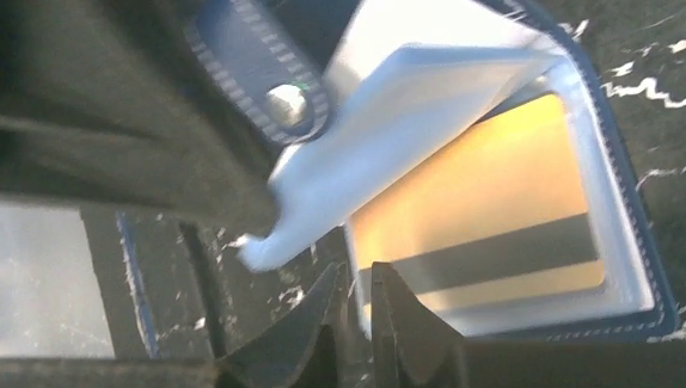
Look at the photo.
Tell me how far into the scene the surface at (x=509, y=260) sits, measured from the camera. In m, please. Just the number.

0.16

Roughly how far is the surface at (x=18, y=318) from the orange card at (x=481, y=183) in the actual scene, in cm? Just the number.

54

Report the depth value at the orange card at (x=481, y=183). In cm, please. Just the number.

16

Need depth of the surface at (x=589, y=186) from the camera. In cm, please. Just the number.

14

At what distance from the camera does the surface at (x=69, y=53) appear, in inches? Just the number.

4

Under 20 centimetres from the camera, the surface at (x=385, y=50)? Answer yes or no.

Yes.

